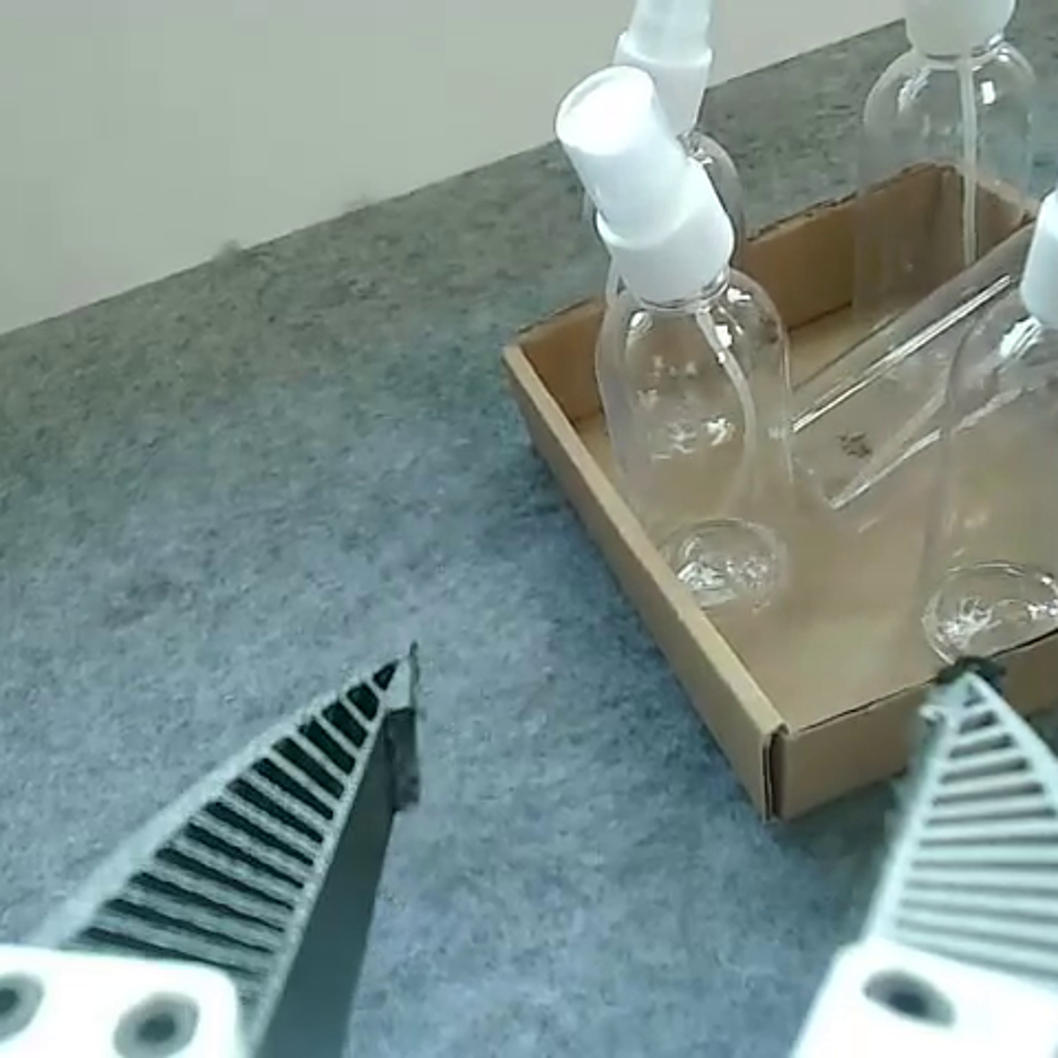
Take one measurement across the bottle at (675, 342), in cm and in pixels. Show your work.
True span ≈ 4.0 cm
Edge pixels: (598, 355), (781, 326)
Span in pixels = √((781 − 598)² + (355 − 326)²) = 185 px
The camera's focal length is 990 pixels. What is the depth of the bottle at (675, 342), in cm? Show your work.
Depth = focal length × true span ÷ span in pixels = 990 × 4.0 ÷ 185 = 21.4 cm
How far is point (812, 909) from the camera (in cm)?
21.2
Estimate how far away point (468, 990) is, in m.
0.218
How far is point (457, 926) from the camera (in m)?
0.228
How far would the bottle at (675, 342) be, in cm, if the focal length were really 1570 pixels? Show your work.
Depth = focal length × true span ÷ span in pixels = 1570 × 4.0 ÷ 185 = 33.9 cm
